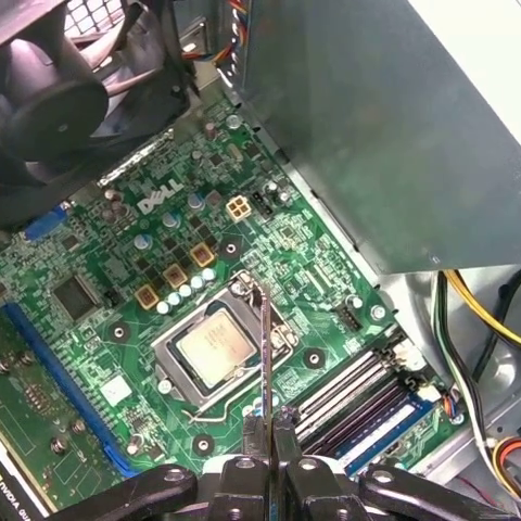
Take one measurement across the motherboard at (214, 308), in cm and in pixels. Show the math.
Actual size ~ 18.0 cm
Opposite edges: (7, 450), (328, 230)
Apparent size = sqrt((328 - 7)**2 + (450 - 230)**2) = 389 px
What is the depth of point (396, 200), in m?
0.17
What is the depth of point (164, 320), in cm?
23.1
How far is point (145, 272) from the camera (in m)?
0.23
